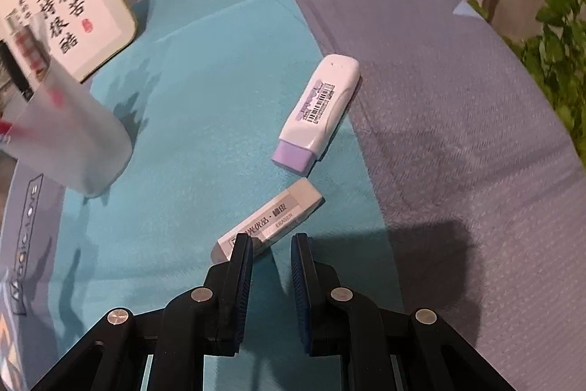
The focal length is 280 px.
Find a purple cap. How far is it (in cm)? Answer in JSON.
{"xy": [291, 157], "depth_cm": 14.3}
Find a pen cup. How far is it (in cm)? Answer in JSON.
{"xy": [63, 133], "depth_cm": 14.0}
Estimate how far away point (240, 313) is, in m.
0.07
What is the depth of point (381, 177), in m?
0.13
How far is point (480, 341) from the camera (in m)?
0.08
